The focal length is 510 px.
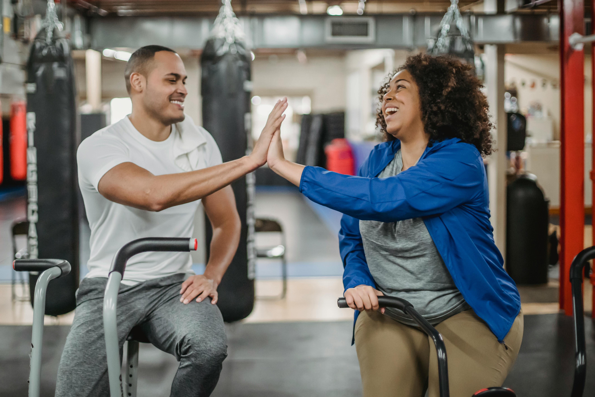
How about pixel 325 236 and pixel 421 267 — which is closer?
pixel 421 267

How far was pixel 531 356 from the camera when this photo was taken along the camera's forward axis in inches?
109

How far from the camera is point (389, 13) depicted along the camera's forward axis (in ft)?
12.2

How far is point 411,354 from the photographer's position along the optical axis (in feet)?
5.18

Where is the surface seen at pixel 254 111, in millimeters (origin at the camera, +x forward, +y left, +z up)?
(14141, 1200, 2402)

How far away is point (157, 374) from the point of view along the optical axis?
2604 millimetres

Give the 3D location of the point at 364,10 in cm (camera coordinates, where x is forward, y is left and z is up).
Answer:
(680, -89, 250)

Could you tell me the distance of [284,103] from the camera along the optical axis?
65.5 inches

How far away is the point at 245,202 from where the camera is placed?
9.37 feet

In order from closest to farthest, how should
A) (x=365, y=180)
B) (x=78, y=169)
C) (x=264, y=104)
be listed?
1. (x=365, y=180)
2. (x=78, y=169)
3. (x=264, y=104)

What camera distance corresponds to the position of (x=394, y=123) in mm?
1638

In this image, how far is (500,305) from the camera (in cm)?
153

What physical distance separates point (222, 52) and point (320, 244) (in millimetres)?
3833

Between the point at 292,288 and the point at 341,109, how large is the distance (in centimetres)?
962

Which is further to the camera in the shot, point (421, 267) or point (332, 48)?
point (332, 48)

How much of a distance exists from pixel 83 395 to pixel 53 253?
1600mm

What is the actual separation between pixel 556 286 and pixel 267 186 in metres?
9.31

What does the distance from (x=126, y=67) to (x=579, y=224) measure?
9.94ft

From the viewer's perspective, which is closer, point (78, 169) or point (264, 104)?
point (78, 169)

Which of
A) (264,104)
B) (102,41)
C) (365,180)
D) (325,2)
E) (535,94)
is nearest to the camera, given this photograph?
(365,180)

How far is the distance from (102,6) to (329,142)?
7248 mm

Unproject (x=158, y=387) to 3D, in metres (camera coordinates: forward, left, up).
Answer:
(2.45, 0.67, -0.90)

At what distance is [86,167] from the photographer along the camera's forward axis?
1.72 metres
